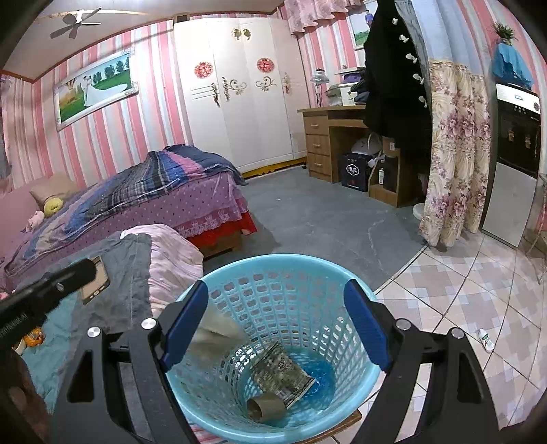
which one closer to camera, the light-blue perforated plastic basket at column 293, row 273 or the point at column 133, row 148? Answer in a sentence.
The light-blue perforated plastic basket at column 293, row 273 sits closer.
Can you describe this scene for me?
This is a room with pink striped walls, a tall white wardrobe, a bed and a wooden desk. Part of the floor is plain grey and part is pale tile. In front, between the dark gripper's fingers, there is a light-blue basket with a few items in it.
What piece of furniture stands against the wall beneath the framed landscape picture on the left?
A bed with a purple cover.
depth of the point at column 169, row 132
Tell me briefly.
About 235.5 cm from the camera.
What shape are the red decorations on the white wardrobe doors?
They are round.
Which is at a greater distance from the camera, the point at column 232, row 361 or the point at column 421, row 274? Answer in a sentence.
The point at column 421, row 274 is deeper.
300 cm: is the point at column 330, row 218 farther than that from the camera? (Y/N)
N
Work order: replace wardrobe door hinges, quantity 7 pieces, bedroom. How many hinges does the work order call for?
7 pieces
